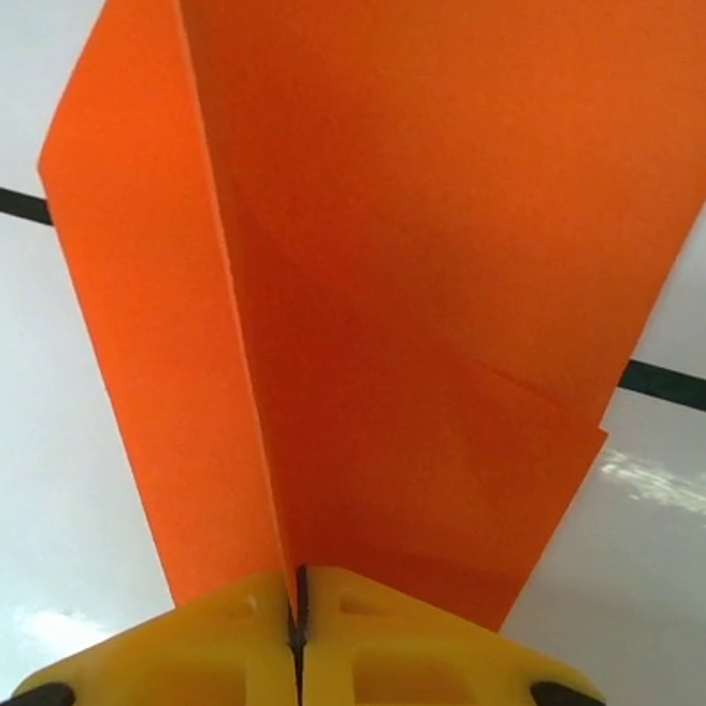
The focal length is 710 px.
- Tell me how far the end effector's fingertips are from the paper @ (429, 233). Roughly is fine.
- 54 mm
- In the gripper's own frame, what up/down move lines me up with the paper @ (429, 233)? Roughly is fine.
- 43 mm up
